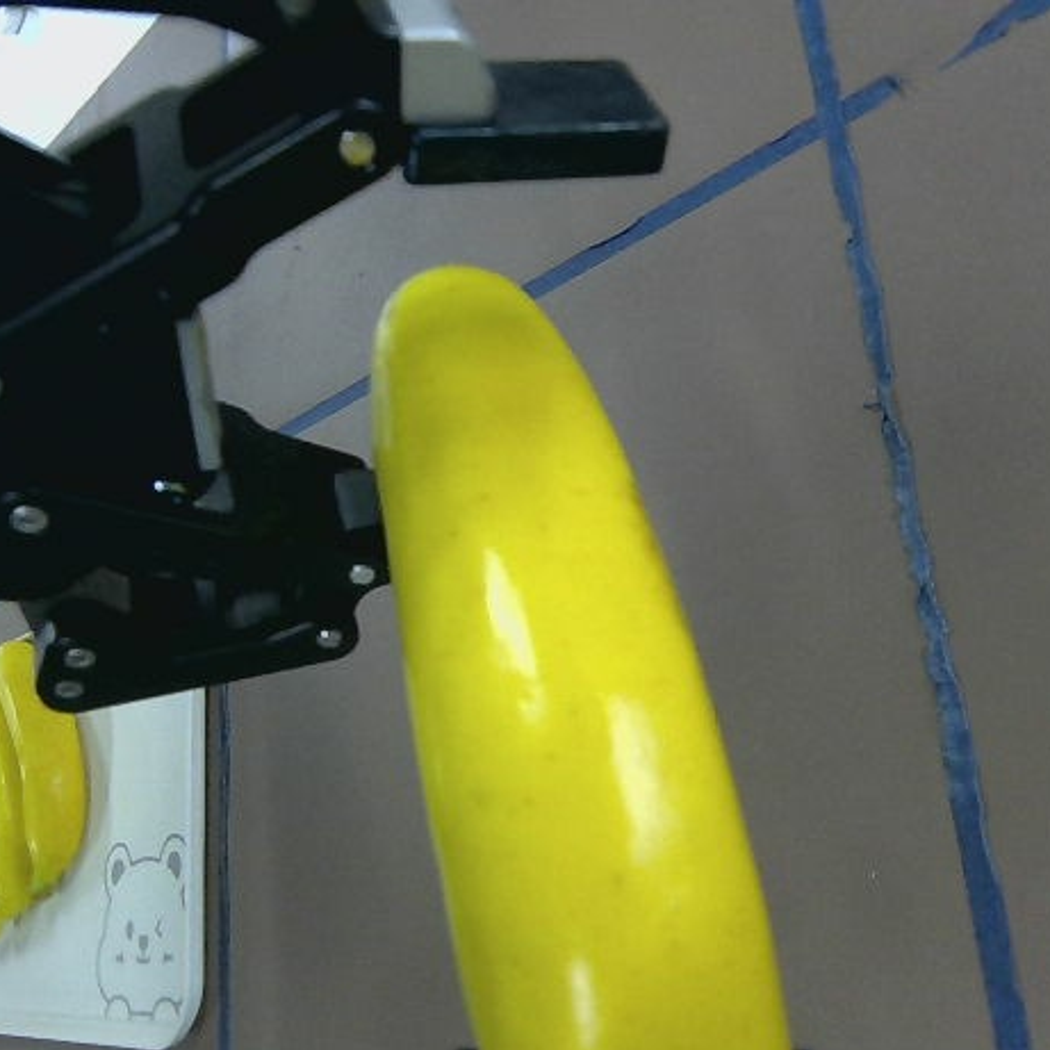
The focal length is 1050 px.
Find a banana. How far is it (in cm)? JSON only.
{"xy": [609, 921], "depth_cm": 11.3}
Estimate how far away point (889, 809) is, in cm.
31.8
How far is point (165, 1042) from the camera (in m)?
0.560
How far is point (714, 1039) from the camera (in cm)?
11.2
